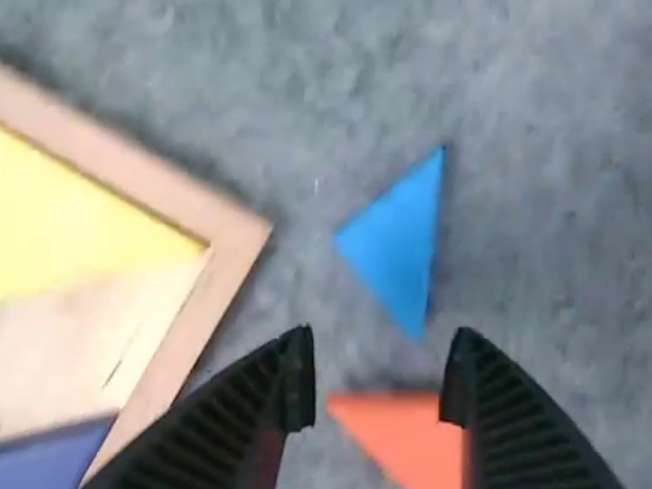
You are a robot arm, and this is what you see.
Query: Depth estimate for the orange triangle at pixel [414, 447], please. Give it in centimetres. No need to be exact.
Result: I'd say 16 centimetres.
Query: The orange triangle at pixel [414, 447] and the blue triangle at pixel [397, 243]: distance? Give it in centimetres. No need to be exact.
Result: Close to 5 centimetres.
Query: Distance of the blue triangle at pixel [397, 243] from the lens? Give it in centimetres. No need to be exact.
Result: Somewhere near 16 centimetres.
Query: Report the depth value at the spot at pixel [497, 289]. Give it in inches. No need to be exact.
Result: 7 inches or so.
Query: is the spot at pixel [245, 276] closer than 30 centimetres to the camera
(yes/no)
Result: Yes
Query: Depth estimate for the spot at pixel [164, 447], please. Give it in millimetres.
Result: Roughly 95 millimetres from the viewpoint.
